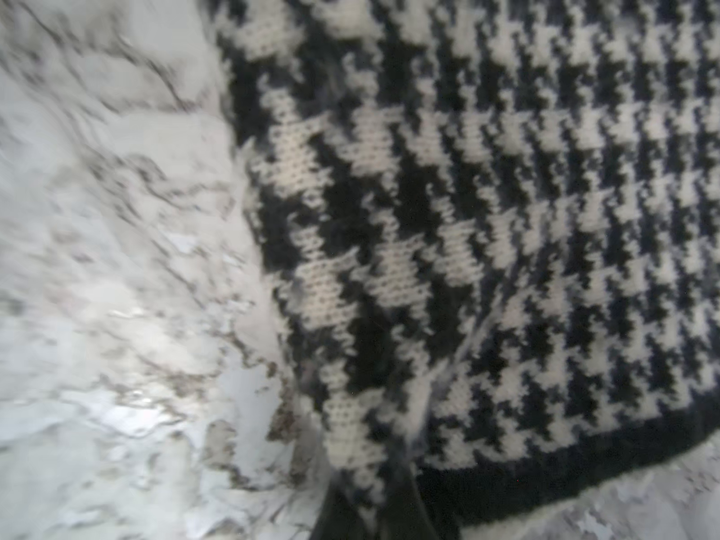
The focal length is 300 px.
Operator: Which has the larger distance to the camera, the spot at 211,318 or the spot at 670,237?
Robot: Farther: the spot at 670,237
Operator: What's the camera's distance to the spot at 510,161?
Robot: It's about 9.3 cm away.
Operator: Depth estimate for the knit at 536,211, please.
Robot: Its depth is about 9.7 cm.
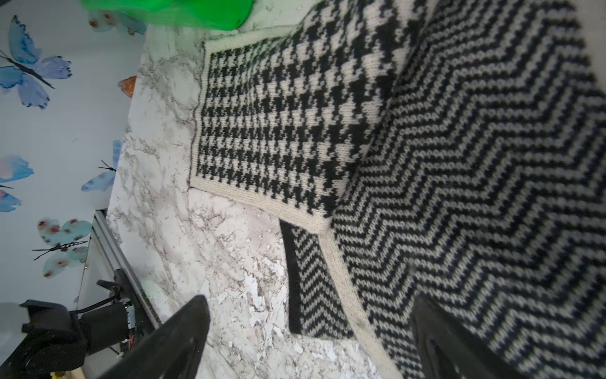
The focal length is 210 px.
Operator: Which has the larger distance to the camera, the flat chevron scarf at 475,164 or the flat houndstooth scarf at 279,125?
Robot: Farther: the flat houndstooth scarf
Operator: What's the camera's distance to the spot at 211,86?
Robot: It's about 31.0 cm away.
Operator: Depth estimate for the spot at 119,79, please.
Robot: Its depth is about 48.8 cm.
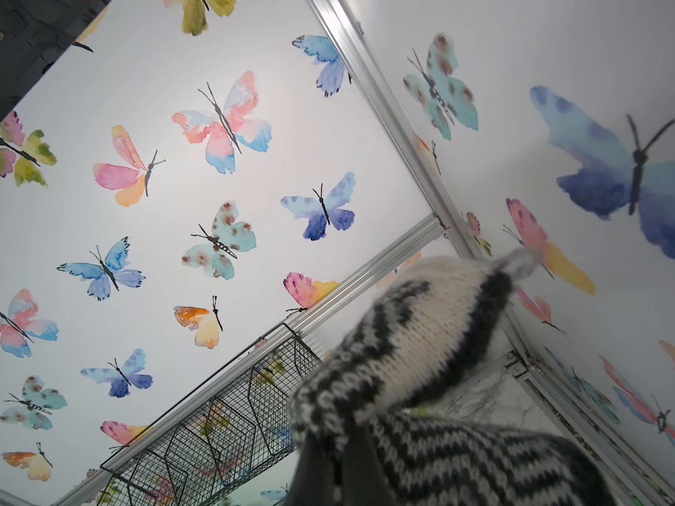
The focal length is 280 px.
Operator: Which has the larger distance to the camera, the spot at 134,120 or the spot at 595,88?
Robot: Farther: the spot at 134,120
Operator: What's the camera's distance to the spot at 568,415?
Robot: It's about 56.4 cm away.
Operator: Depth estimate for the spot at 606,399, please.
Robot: Its depth is about 46.3 cm.
